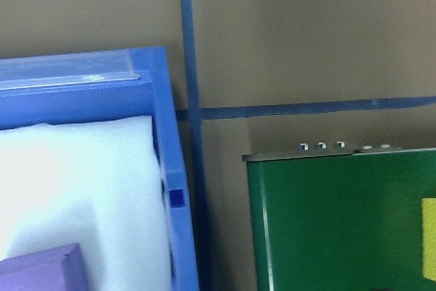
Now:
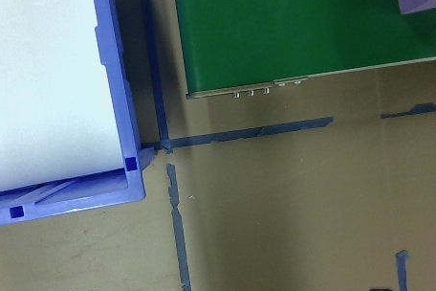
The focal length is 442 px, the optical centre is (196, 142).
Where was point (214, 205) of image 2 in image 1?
out of view
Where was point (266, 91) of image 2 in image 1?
out of view
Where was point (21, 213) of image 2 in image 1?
out of view
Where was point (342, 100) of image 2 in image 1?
out of view
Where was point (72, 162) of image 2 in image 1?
out of view
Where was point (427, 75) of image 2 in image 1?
out of view
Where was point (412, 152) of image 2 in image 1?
out of view
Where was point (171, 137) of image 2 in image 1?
out of view
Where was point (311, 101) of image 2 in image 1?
out of view
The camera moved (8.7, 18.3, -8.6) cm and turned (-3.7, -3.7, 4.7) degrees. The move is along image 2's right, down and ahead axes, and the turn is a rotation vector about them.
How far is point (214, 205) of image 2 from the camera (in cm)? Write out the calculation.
Match in image 1: out of view, so can't triangulate
Depth ~ 48.8 cm
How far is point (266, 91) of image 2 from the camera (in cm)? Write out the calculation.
Match in image 1: out of view, so can't triangulate
Depth ~ 47.6 cm
